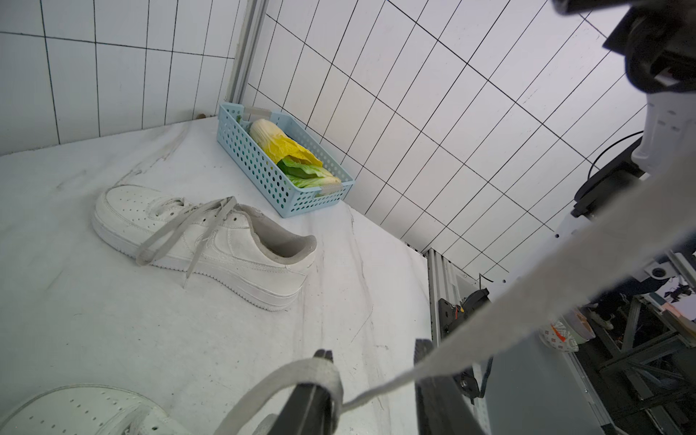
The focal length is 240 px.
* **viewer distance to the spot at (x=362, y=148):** 26.2 inches
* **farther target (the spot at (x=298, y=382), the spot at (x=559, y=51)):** the spot at (x=559, y=51)
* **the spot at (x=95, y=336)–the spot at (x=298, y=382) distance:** 12.1 inches
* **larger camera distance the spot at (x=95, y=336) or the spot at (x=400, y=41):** the spot at (x=400, y=41)
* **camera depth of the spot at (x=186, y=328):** 11.4 inches
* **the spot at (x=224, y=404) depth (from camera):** 10.4 inches
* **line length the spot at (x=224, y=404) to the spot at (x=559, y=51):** 30.5 inches
